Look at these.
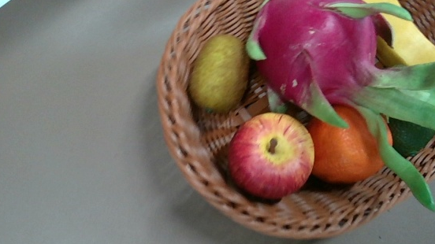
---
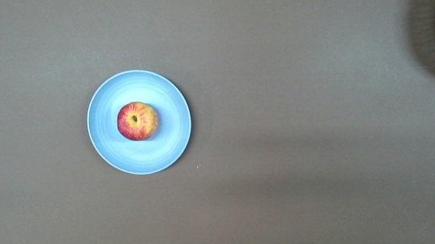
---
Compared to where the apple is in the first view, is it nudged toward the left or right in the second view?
Left.
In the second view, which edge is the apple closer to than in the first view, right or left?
Left.
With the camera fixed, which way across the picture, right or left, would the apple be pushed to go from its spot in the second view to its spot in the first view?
Right.
